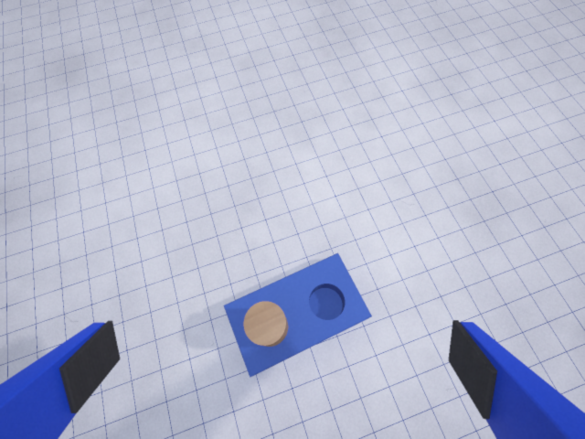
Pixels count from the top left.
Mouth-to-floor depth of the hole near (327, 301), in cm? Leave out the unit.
1
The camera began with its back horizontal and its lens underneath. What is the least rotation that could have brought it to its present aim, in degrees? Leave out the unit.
22
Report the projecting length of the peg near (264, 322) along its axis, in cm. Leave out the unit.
2
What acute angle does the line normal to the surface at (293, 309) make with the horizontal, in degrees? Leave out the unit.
90
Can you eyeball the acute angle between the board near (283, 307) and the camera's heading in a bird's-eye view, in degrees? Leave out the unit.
69
